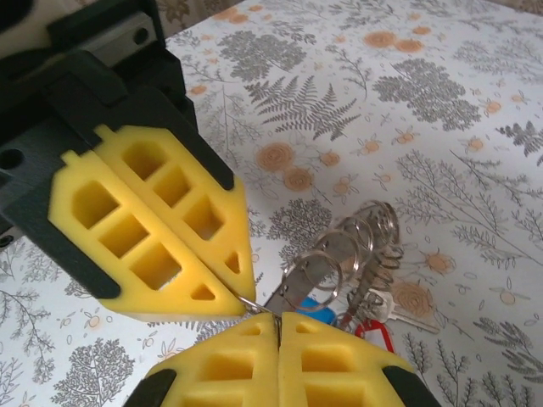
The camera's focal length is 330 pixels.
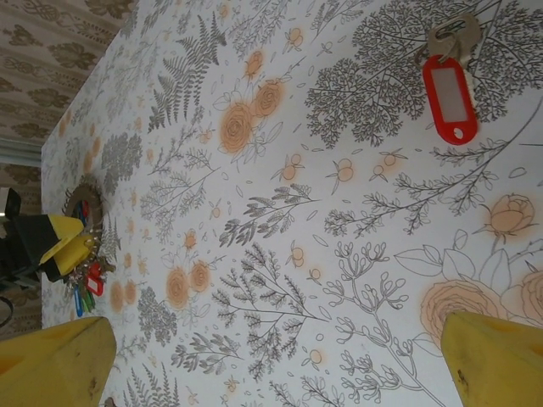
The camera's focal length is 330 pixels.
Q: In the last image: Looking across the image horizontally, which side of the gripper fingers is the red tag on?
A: Right
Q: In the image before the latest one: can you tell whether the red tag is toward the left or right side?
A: Right
